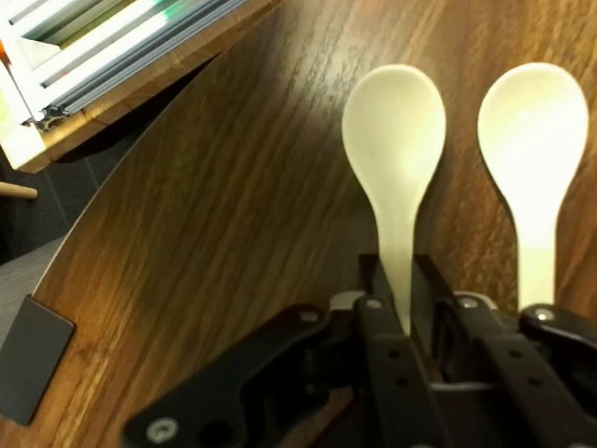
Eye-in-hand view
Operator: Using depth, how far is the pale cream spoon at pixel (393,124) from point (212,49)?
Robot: 362 mm
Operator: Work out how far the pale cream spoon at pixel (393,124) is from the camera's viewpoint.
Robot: 175 mm
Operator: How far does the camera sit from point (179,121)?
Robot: 195 mm
